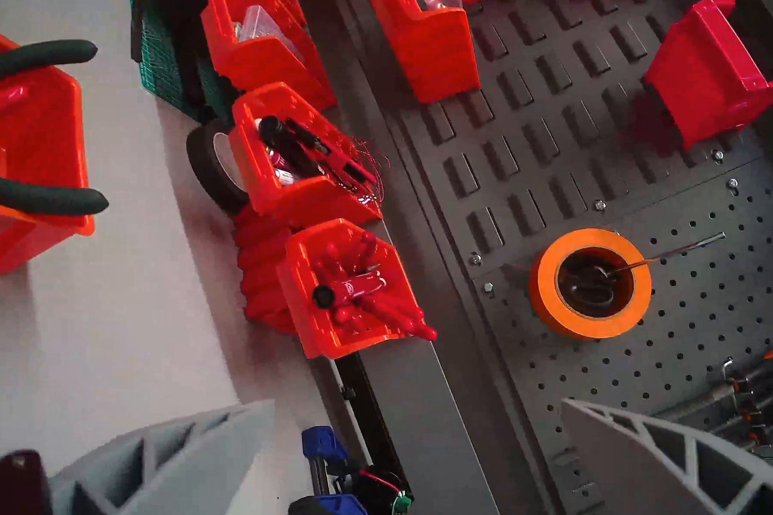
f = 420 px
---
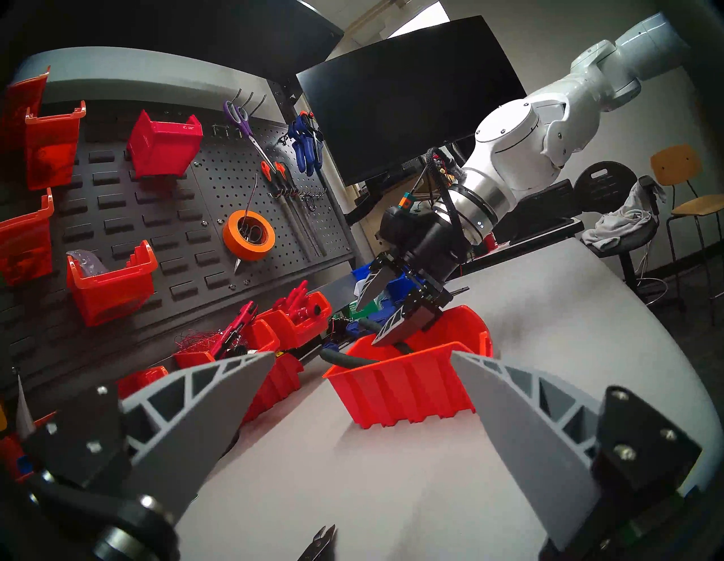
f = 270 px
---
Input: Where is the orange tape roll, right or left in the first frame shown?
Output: right
